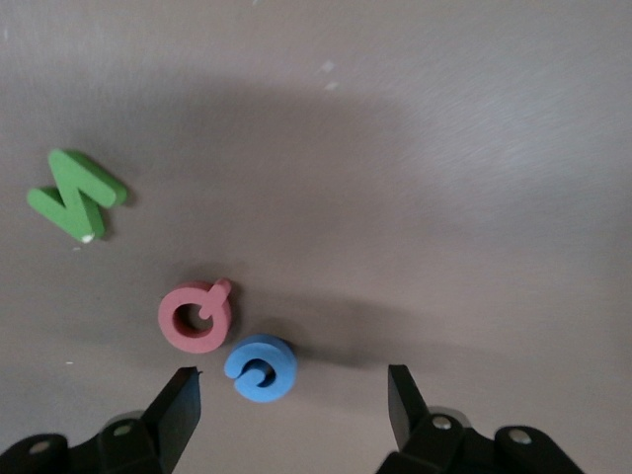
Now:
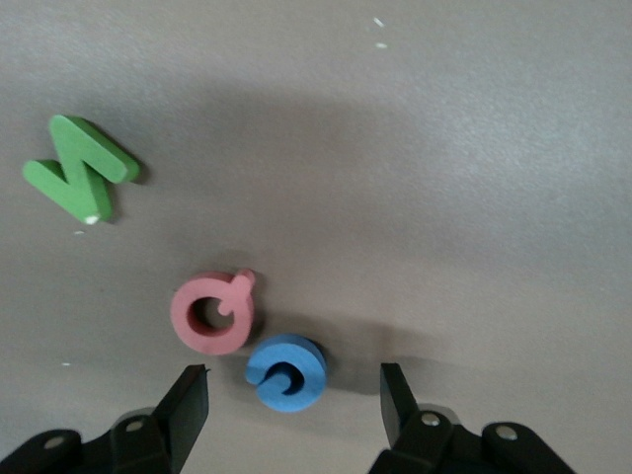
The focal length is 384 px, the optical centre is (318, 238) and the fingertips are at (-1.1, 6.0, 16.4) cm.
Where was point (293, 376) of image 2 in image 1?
[266, 371]
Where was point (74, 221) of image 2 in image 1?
[72, 239]
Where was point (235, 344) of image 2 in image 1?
[215, 343]
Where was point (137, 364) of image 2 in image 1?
[131, 361]
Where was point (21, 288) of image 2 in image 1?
[28, 298]
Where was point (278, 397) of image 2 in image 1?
[254, 389]
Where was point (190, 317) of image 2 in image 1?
[174, 321]
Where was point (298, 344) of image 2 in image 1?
[270, 343]
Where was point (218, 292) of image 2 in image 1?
[198, 299]
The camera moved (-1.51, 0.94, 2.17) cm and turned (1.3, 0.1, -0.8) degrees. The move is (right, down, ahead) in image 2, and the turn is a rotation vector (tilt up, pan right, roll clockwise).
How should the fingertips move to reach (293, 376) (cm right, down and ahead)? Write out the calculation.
In image 1: (266, 371)
Lens distortion: small
Without the rotation = (266, 371) rotated by (-1.3, -0.1, 0.8) degrees = (263, 380)
Disparity in x = 263 − 293 = -30 px
Pixels from centre = 263 − 318 = -55 px
Depth = (focal length × move right − pixels from centre × move ahead) ÷ disparity = (384 × (-1.51) − (-55) × 2.17) ÷ (-30) = (-579.84 − (-119.35)) ÷ (-30) = -460.49 ÷ (-30) = 15.3 cm
Right of the camera = (x − centre x) × depth ÷ focal length = (293 − 318) × 15.3 ÷ 384 = -1.0 cm
Down from the camera = (y − centre y) × depth ÷ focal length = (376 − 238) × 15.3 ÷ 384 = 5.5 cm
Offset = (right, down, depth) − fingertips = (-1.0, 5.5, 15.3) − (-1.1, 6.0, 16.4) = (0.1, -0.5, -1.1) cm
Would the fingertips close on that exact spot? yes
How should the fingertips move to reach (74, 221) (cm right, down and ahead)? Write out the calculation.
In image 1: (72, 239)
Lens distortion: small
Without the rotation = (72, 239) rotated by (-1.3, -0.1, 0.8) degrees = (71, 244)
Disparity in y = 244 − 221 = 23 px
Pixels from centre = 244 − 238 = 6 px
Depth = (focal length × move down − pixels from centre × move ahead) ÷ disparity = (384 × 0.94 − 6 × 2.17) ÷ 23 = (360.96 − 13.02) ÷ 23 = 347.94 ÷ 23 = 15.1 cm
Right of the camera = (x − centre x) × depth ÷ focal length = (74 − 318) × 15.1 ÷ 384 = -9.6 cm
Down from the camera = (y − centre y) × depth ÷ focal length = (221 − 238) × 15.1 ÷ 384 = -0.7 cm
Offset = (right, down, depth) − fingertips = (-9.6, -0.7, 15.1) − (-1.1, 6.0, 16.4) = (-8.5, -6.7, -1.3) cm
Would the fingertips close on that exact spot? no
